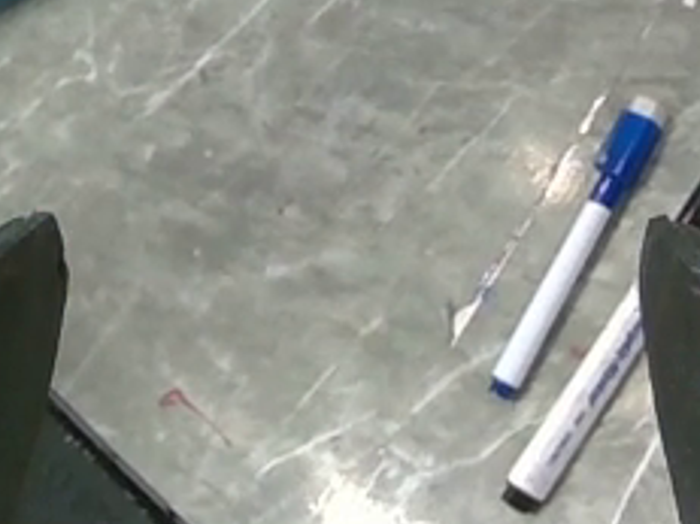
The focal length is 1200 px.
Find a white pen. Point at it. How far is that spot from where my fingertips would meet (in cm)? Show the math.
Where the fingertips would meet: at (343, 251), depth ≈ 14.9 cm
White pen: at (628, 146), depth ≈ 39.6 cm
Forward = object depth - fingertip depth = 39.6 - 14.9 = 24.7 cm
Right of the fingertips ≈ 8.6 cm
Down from the fingertips ≈ -0.4 cm
Straight-line distance = √(forward² + right² + down²) = √(24.7² + 8.6² + (-0.4)²) = 26.2 cm
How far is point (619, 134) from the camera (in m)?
0.400
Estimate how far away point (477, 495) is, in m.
0.384
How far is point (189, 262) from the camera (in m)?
0.487
